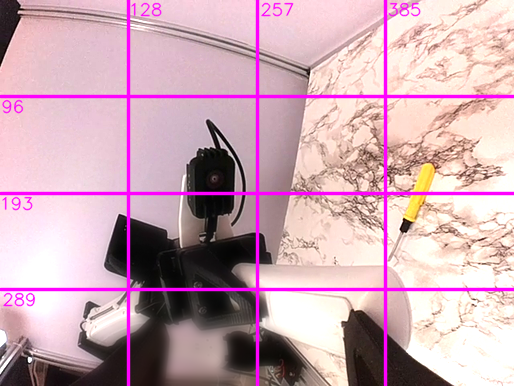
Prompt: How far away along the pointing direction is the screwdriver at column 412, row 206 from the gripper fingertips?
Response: Still 0.22 metres.

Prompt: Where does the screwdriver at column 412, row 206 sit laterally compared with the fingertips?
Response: Probably 0.22 metres right.

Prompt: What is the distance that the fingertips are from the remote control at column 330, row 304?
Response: Roughly 0.04 metres.

